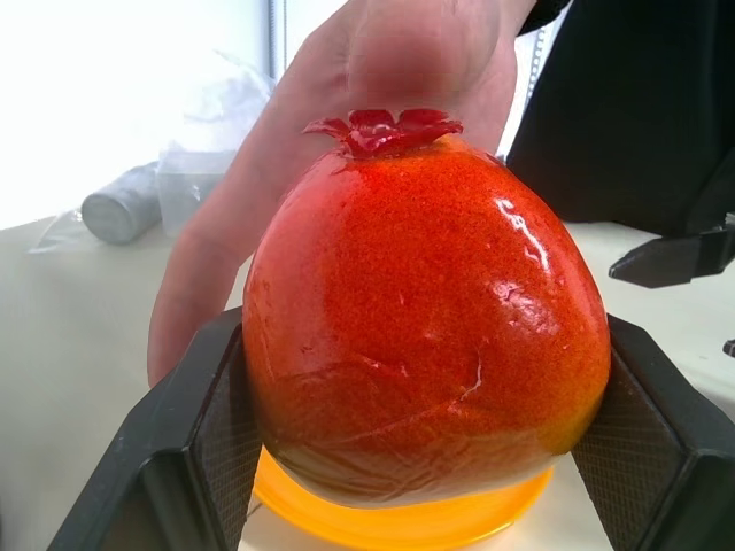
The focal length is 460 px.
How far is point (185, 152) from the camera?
18.25 inches

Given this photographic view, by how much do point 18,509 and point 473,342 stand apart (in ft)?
0.813

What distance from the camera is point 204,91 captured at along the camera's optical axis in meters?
0.538

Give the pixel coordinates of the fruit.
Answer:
(425,323)

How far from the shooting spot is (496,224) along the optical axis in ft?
0.222

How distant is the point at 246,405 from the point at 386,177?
44 mm

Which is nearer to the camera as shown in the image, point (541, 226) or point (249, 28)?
point (541, 226)

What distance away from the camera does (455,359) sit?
64 mm

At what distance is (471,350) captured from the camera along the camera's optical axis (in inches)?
2.52

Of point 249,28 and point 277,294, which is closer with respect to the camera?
point 277,294

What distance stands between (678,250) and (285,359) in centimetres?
25.4

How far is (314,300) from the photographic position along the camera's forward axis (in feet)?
0.219

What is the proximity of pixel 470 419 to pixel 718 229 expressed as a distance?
0.256 meters

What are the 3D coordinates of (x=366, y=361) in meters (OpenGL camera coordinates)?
(0.000, -0.012, -0.064)

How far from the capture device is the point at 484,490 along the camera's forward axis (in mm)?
72

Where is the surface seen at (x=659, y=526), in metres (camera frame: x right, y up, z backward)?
(0.040, -0.034, -0.062)

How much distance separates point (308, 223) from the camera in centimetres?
7.0
